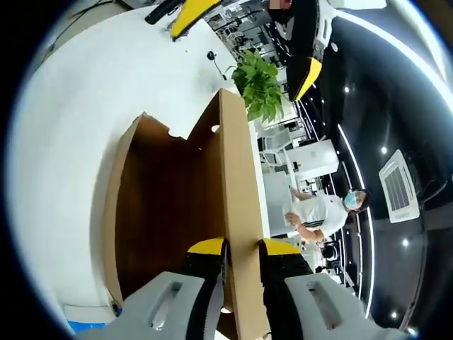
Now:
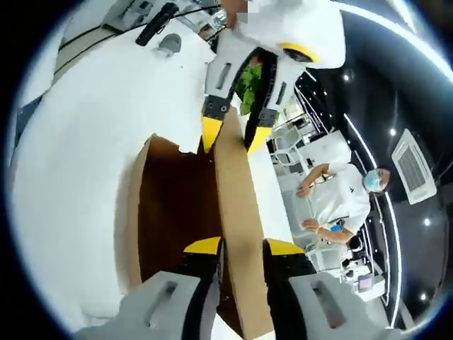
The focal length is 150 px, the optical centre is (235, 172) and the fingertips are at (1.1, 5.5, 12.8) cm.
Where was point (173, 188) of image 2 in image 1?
[158, 175]
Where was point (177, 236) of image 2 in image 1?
[159, 228]
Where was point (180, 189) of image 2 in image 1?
[165, 177]
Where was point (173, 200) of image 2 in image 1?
[155, 188]
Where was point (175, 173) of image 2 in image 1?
[162, 159]
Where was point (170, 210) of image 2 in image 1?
[151, 198]
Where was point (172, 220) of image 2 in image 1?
[152, 209]
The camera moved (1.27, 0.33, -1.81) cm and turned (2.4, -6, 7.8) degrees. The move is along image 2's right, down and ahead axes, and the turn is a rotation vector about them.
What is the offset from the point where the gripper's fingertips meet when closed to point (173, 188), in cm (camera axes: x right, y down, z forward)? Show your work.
Same point in image 1: (158, 175)
Lens distortion: small
Without the rotation = (158, 175) rotated by (-2.4, 6, -7.8) degrees = (178, 190)
Disparity in x = 178 − 173 = 5 px, too small to triangulate
Depth ≈ 30.1 cm
Right of the camera ≈ -13.2 cm
Down from the camera ≈ 3.3 cm
From the fingertips = (right, down, depth) − fingertips = (-13.2, 3.3, 30.1) − (1.1, 5.5, 12.8) = (-14.3, -2.2, 17.3) cm
Is that point where the fingertips would close? no
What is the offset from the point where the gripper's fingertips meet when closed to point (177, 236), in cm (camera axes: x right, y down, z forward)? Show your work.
Same point in image 1: (159, 228)
Lens distortion: too large to triangulate
Depth ≈ 25.7 cm
Right of the camera ≈ -11.3 cm
Down from the camera ≈ 12.4 cm
From the fingertips = (right, down, depth) − fingertips = (-11.3, 12.4, 25.7) − (1.1, 5.5, 12.8) = (-12.4, 6.9, 12.9) cm
Is that point where the fingertips would close? no
